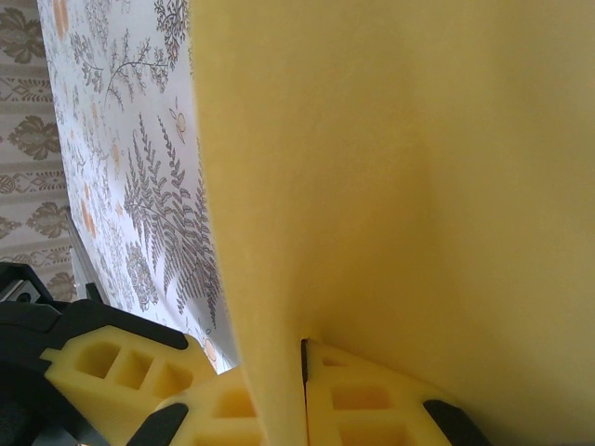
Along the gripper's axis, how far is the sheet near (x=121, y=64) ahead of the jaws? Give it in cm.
Roughly 14.6cm ahead of the tips.
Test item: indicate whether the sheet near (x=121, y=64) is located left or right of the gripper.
Left for the sheet near (x=121, y=64).
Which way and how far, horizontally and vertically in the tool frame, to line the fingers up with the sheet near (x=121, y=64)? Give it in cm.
Go 9.8cm left and 6.7cm up.
